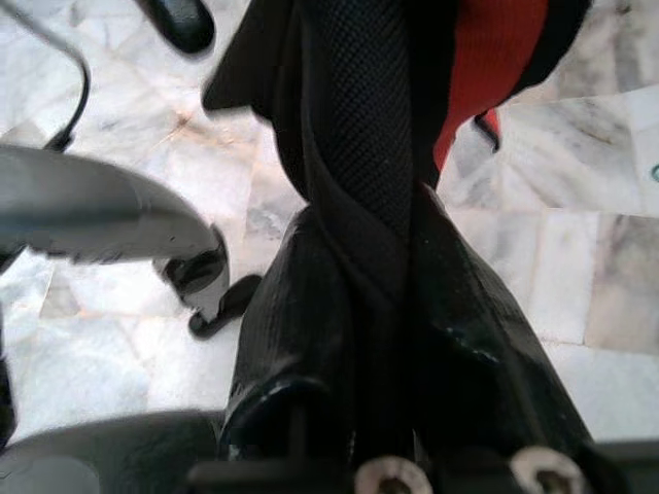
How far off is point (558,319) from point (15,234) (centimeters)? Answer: 92.6 cm.
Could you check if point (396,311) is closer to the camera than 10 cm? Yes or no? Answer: Yes.
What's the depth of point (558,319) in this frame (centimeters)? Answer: 86.8 cm.
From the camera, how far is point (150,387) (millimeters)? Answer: 864 mm.
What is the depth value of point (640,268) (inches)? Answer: 35.4 in.
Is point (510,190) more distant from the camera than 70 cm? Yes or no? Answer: Yes.
